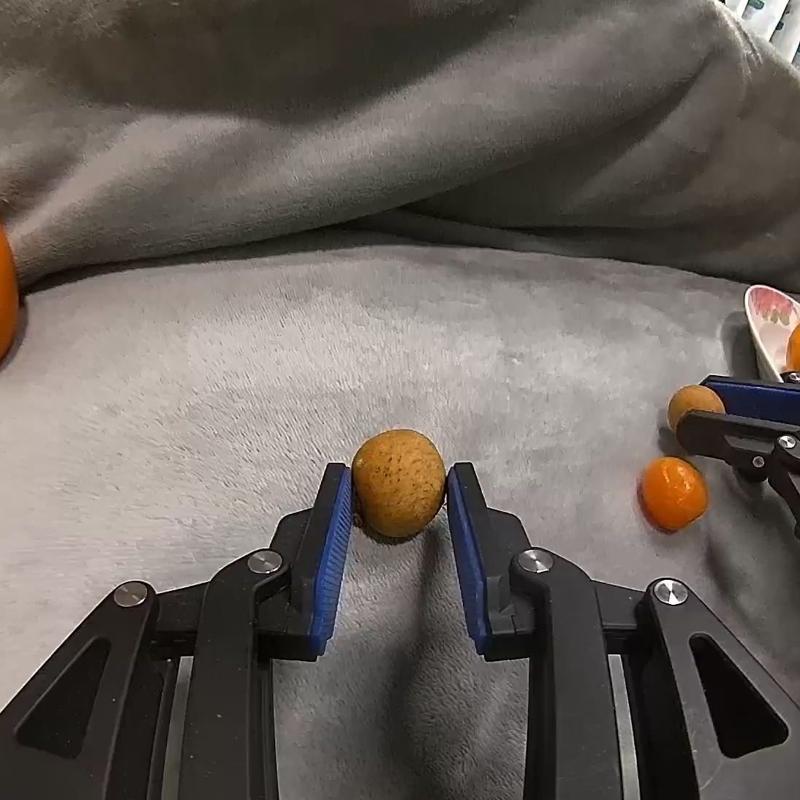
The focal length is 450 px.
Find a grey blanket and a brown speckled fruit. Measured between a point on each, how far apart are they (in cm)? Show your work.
Grey blanket: at (262, 387), depth ≈ 15.0 cm
Brown speckled fruit: at (398, 491), depth ≈ 11.5 cm
Gap in the image plane ≈ 5.4 cm
Depth gap = 15.0 - 11.5 = 3.5 cm
Straight-line distance = √(gap in the image plane² + depth gap²) = √(5.4² + 3.5²) = 6.4 cm
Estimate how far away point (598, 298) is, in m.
0.227
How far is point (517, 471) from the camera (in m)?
0.148
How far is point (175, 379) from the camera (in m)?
0.144
